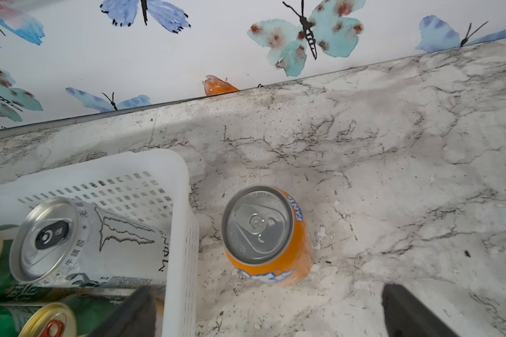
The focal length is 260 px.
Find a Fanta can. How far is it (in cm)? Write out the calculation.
Location: (271, 236)
Opposite edges: (224, 245), (305, 227)
Apparent size = √((305 - 224)² + (245 - 227)²) = 83 px
Actual size ≈ 5.8 cm
Distance = focal length · actual size / apparent size = 260 · 5.8 / 83 = 18.2 cm
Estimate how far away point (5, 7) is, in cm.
33.3
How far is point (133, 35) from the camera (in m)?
0.36
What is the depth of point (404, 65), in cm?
35.5
